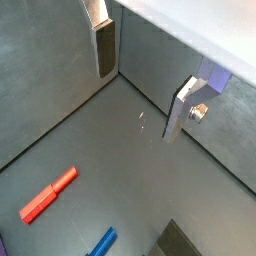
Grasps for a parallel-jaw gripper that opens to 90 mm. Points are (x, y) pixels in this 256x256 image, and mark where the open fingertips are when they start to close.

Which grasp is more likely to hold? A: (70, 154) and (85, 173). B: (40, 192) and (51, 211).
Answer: B

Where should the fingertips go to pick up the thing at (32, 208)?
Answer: [[21, 198], [60, 214]]

